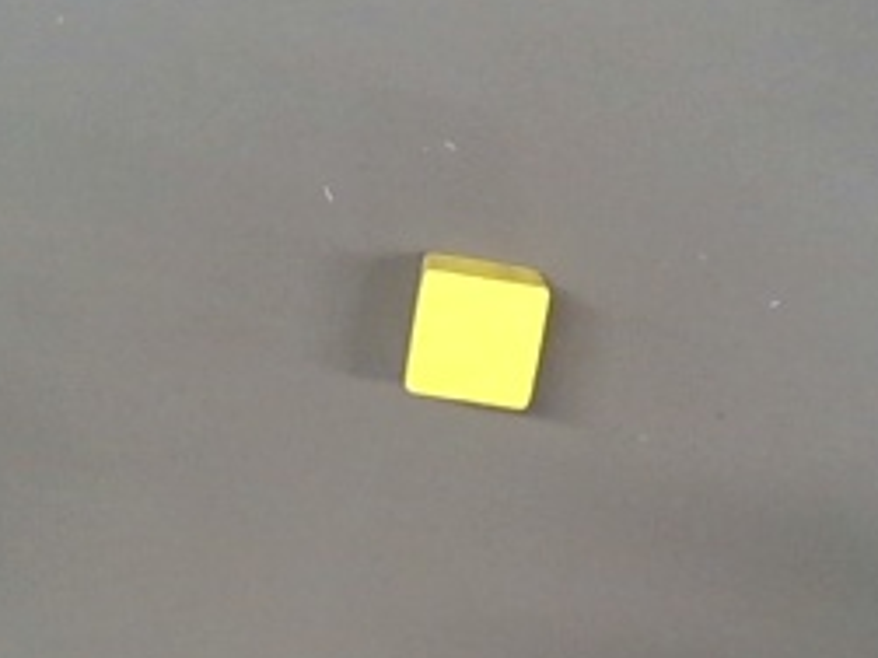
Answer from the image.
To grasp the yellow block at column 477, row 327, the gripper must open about 5.0 centimeters.
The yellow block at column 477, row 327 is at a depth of 52.9 centimeters.
